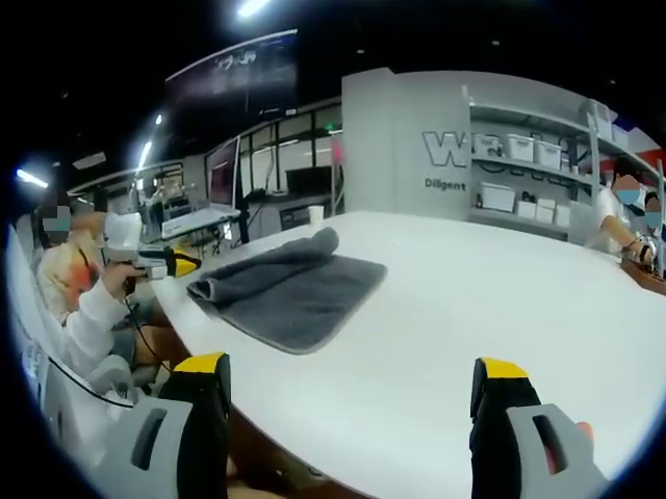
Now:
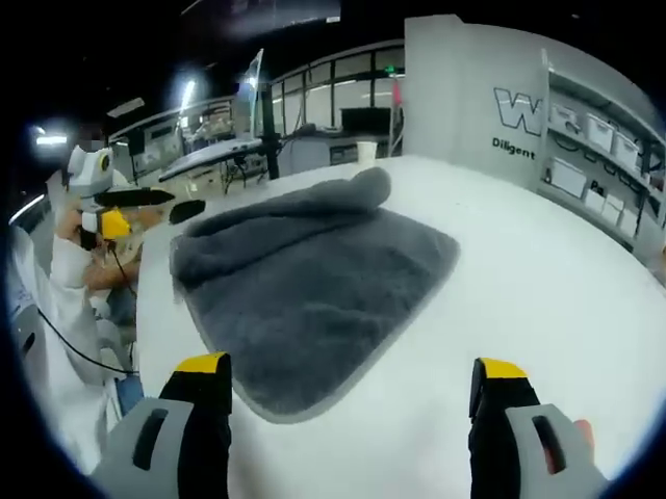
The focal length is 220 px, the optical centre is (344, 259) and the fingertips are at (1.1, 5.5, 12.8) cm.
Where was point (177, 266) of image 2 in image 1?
[216, 295]
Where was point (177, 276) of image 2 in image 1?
[214, 302]
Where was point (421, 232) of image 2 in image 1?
[362, 264]
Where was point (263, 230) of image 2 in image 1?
[265, 272]
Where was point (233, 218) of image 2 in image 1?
[240, 267]
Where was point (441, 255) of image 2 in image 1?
[375, 275]
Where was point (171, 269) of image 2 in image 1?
[204, 300]
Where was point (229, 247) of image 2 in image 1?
[246, 283]
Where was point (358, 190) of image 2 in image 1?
[318, 244]
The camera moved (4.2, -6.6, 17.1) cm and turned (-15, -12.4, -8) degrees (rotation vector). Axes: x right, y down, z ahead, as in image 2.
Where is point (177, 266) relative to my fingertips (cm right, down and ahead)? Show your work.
Match in image 1: (216, 295)
Lens distortion: too large to triangulate
Estimated depth ≈ 19.1 cm
Right of the camera ≈ -18.5 cm
Down from the camera ≈ 0.8 cm
Offset = (right, down, depth) - fingertips = (-18.5, 0.8, 19.1) - (1.1, 5.5, 12.8) = (-19.6, -4.7, 6.3) cm
Between the fingers? no
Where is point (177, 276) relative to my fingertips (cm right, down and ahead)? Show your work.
Match in image 1: (214, 302)
Lens distortion: too large to triangulate
Estimated depth ≈ 19.5 cm
Right of the camera ≈ -18.9 cm
Down from the camera ≈ 1.9 cm
Offset = (right, down, depth) - fingertips = (-18.9, 1.9, 19.5) - (1.1, 5.5, 12.8) = (-20.0, -3.6, 6.7) cm
Between the fingers? no
